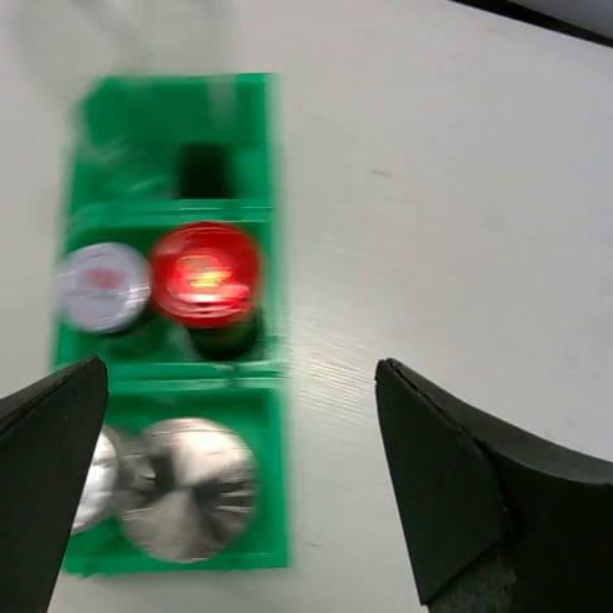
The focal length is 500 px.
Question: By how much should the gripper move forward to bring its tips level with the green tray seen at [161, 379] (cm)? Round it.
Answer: Approximately 10 cm.

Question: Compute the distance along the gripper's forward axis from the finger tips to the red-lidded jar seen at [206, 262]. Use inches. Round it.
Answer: Approximately 4 in.

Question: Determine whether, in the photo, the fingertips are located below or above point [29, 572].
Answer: Above.

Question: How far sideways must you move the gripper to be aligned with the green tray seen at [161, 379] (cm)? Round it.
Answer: Left 6 cm.

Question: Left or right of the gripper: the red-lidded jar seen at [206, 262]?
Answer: Left.

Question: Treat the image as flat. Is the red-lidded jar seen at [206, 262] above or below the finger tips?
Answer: Above.

